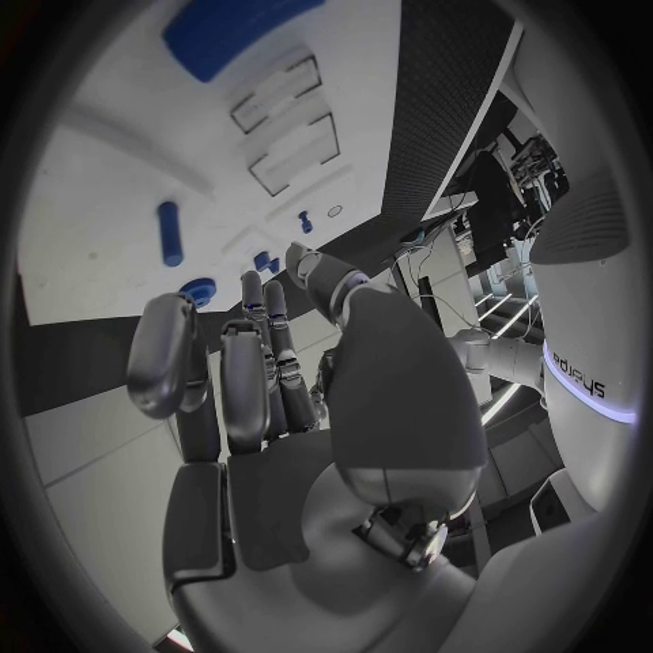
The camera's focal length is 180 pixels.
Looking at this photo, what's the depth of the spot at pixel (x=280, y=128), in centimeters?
approximately 9.3 cm
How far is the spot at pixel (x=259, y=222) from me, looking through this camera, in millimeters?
approximately 190 mm
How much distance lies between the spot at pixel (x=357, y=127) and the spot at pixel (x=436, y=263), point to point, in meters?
approximately 1.330 m
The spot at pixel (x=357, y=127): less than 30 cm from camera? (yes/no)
yes
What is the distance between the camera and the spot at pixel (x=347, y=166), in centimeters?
approximately 16.9 cm
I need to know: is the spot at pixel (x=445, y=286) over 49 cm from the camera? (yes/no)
yes
